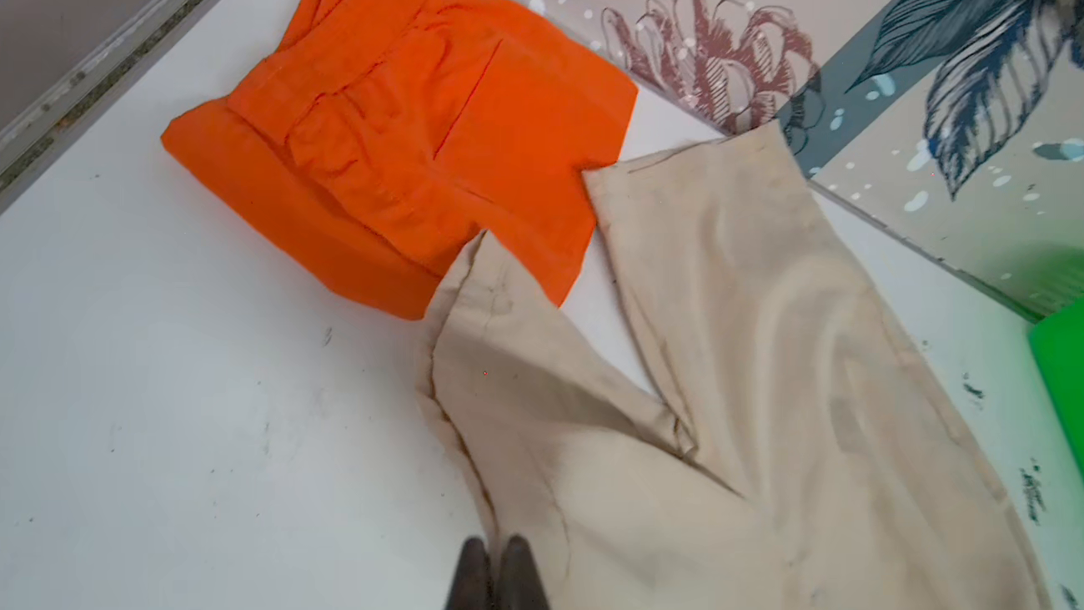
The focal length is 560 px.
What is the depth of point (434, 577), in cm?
30.9
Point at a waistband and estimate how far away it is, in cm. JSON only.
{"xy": [347, 42], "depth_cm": 42.1}
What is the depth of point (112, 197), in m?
0.34
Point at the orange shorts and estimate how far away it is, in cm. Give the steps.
Pixel: (424, 115)
Edges: (279, 46), (583, 253)
Apparent size = √((583 − 279)² + (253 − 46)²) = 368 px
Physical size ≈ 26.3 cm
Distance = focal length × physical size / apparent size = 560 × 26.3 / 368 = 40.0 cm
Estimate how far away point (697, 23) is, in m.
0.57
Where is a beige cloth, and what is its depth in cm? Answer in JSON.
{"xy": [775, 529], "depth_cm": 38.7}
